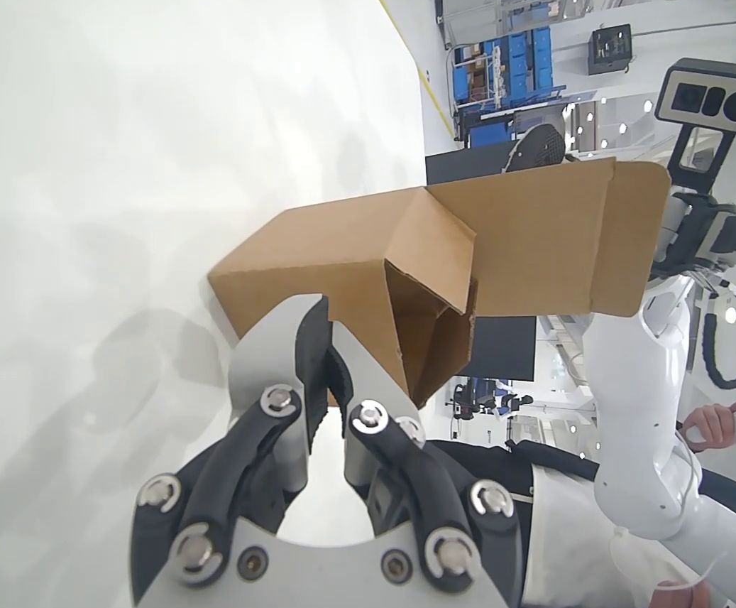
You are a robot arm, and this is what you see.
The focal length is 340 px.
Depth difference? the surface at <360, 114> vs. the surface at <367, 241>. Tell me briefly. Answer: Something like 0.185 metres.
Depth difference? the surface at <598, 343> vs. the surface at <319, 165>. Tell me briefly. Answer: Something like 0.124 metres.
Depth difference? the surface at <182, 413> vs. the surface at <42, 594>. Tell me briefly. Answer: Something like 0.055 metres.
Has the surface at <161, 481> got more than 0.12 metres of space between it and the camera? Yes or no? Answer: no
